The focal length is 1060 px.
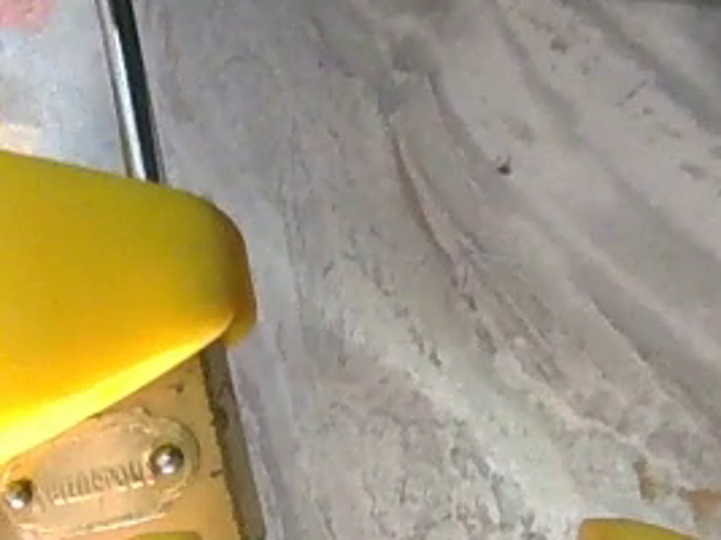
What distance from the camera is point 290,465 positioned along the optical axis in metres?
0.180

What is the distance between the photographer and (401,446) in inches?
6.06

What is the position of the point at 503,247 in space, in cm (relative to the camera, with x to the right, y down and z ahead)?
(1.9, -0.3, 13.9)

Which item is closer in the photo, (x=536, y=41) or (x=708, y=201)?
(x=708, y=201)

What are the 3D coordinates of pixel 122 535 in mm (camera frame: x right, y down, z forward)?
(-25, 28, 115)

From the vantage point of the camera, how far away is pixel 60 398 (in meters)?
0.103

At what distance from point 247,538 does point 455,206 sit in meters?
0.055

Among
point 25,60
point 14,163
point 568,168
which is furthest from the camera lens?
point 25,60

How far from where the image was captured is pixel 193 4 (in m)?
0.229

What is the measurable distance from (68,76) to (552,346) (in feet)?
0.686

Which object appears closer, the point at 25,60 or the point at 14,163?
the point at 14,163

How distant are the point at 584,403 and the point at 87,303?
58mm

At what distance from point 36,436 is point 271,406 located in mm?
83

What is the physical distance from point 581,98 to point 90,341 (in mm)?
65

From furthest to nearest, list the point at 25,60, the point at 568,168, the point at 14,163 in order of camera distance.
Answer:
the point at 25,60 → the point at 568,168 → the point at 14,163

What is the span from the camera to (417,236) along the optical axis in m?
0.154

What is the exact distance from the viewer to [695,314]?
0.112 metres

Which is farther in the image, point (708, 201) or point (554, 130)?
point (554, 130)

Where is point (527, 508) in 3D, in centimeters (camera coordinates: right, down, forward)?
(2.1, 2.9, 13.2)

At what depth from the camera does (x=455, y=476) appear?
14.4cm

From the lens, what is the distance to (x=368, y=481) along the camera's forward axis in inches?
6.32

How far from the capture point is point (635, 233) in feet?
0.392

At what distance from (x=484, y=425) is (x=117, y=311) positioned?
0.179 feet
